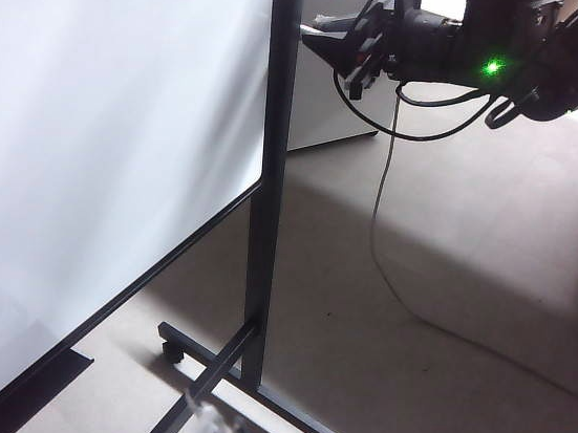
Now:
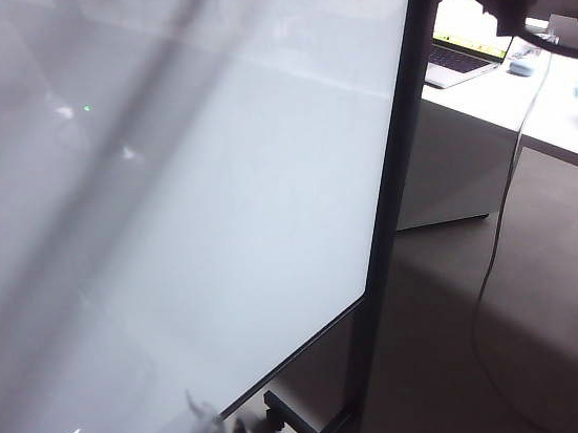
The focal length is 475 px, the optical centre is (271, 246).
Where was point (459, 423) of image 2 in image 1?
[361, 331]
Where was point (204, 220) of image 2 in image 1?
out of view
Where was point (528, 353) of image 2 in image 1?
[420, 259]
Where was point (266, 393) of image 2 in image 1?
[161, 325]
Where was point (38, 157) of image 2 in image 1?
out of view
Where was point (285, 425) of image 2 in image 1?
[185, 355]
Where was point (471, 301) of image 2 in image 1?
[367, 213]
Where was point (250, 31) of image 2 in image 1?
out of view
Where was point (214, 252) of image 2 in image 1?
[22, 54]
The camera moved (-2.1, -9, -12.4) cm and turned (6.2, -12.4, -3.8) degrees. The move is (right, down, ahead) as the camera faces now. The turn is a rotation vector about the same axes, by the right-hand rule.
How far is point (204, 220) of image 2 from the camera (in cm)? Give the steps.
Same point in image 1: out of view, so can't triangulate
Estimated depth ≈ 40.4 cm
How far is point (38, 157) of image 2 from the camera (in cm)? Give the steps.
Same point in image 1: out of view, so can't triangulate
Estimated depth ≈ 28.1 cm
